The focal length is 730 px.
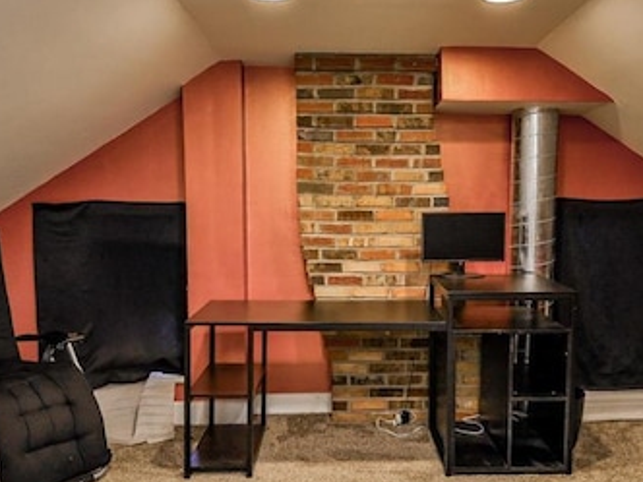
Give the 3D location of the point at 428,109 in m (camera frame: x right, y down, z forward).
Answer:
(0.59, -0.72, 4.06)

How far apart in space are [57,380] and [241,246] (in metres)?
1.39

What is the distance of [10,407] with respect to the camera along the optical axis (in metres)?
2.89

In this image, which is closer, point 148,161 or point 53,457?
point 53,457

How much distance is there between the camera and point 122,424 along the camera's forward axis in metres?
3.86

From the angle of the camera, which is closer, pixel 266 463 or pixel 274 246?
pixel 266 463

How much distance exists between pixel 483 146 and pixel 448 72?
1.90 feet

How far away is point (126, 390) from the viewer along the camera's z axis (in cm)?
412

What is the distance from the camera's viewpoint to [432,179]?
4.07m

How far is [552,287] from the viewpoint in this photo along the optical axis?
131 inches

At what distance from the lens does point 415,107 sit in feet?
13.3

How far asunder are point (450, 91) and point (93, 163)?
2.05 m

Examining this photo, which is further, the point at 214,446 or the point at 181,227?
the point at 181,227

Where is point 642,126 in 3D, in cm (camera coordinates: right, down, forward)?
(168, -60, 383)

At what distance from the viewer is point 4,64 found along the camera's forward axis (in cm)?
268

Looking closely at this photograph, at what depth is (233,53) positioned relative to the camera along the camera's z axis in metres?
3.98

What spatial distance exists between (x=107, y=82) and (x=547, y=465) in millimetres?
2643

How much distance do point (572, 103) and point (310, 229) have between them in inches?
60.6

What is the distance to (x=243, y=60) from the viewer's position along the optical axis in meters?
4.17

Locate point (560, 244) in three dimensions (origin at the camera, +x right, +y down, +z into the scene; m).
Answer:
(1.40, 0.02, 4.23)

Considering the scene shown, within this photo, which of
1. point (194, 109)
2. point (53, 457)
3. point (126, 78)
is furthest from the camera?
point (194, 109)

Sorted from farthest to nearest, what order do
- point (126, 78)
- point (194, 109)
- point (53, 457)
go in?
1. point (194, 109)
2. point (126, 78)
3. point (53, 457)

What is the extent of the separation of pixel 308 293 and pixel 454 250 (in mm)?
886
